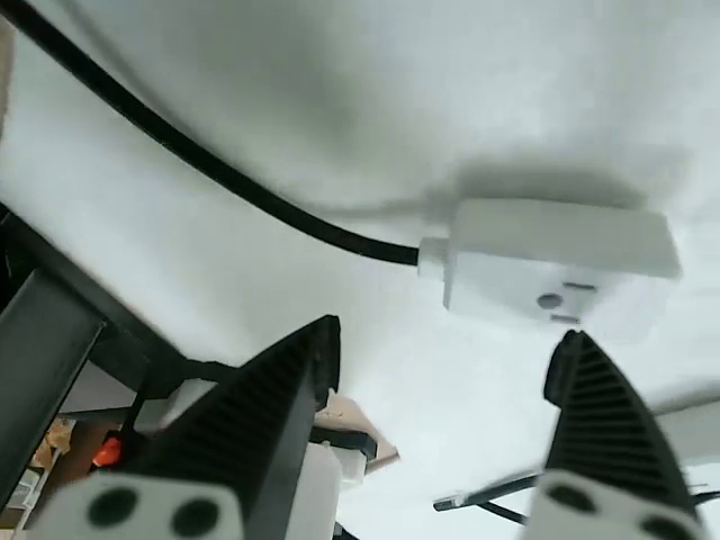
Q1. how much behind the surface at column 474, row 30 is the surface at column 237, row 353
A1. 0.114 meters

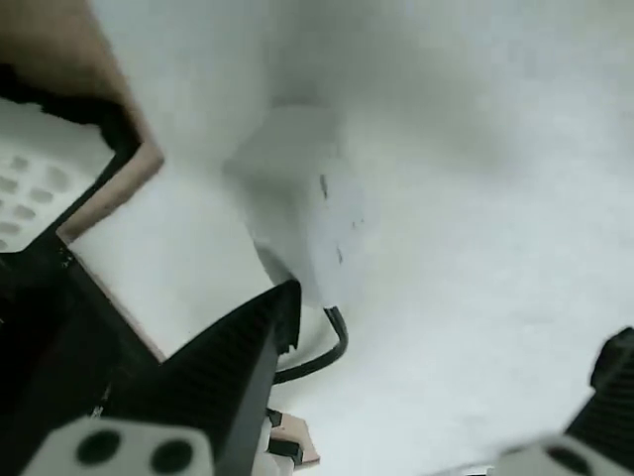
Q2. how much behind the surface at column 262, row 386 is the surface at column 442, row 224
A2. 0.024 meters

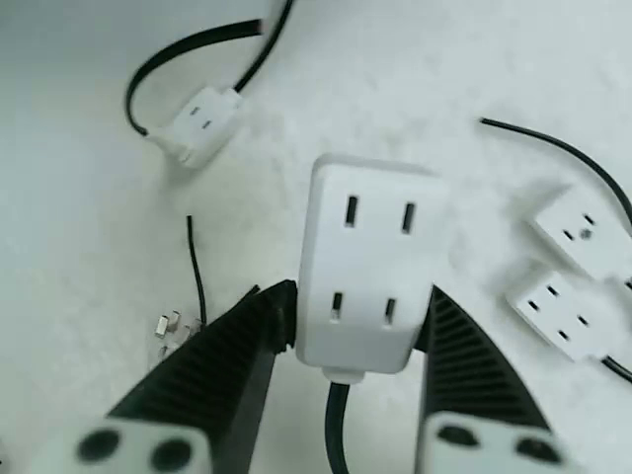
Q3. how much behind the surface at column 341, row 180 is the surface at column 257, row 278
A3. 0.192 meters

